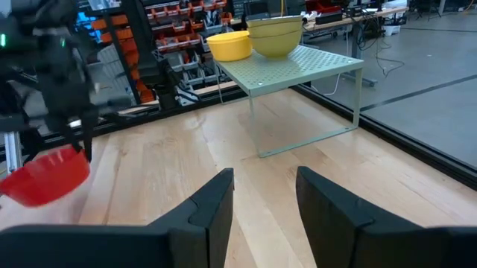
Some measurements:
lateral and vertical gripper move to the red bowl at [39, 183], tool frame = 283 mm to the left, 120 mm down
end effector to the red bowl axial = 184 mm
